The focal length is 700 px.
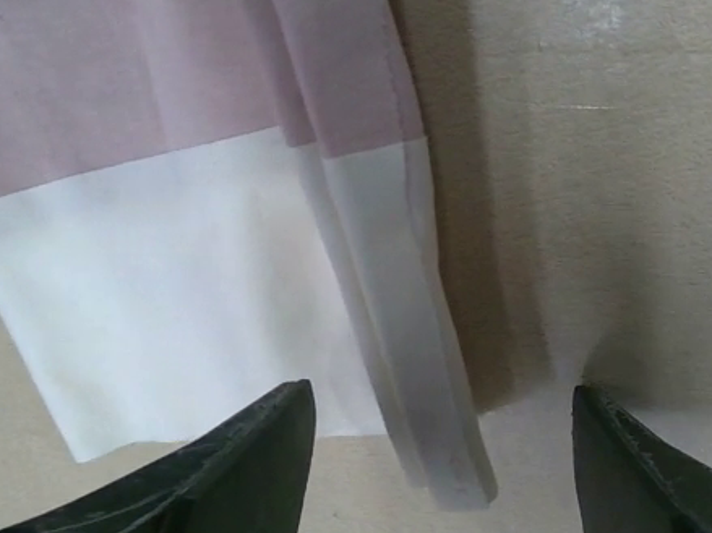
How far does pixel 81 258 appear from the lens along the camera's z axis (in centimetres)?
19.2

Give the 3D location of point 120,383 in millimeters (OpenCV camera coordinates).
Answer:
(-63, 32, 205)

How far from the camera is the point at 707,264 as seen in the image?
12.6 centimetres

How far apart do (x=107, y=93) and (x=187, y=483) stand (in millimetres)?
105

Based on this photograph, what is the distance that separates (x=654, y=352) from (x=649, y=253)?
22 mm

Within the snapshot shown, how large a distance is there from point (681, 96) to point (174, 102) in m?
0.106

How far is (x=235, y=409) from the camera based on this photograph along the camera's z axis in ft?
0.625

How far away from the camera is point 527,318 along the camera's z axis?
146 mm

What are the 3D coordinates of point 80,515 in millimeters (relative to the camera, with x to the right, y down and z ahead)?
(-31, 29, 86)

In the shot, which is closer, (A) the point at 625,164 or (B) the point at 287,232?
(A) the point at 625,164

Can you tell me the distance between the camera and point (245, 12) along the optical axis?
0.141m

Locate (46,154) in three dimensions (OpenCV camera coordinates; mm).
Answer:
(-73, -27, 183)

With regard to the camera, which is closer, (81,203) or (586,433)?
(586,433)

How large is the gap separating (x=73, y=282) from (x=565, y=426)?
0.131 m

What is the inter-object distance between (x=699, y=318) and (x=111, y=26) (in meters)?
0.138

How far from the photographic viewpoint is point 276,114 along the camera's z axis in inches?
5.79

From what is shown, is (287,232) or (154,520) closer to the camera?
(154,520)

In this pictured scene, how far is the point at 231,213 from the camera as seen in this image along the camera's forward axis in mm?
167

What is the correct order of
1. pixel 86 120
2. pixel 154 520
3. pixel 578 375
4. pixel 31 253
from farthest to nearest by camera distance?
1. pixel 31 253
2. pixel 86 120
3. pixel 578 375
4. pixel 154 520

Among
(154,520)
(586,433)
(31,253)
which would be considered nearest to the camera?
(154,520)

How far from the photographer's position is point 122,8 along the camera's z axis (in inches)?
6.20

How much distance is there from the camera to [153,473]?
10.0 cm

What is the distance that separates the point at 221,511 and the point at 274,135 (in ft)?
0.276
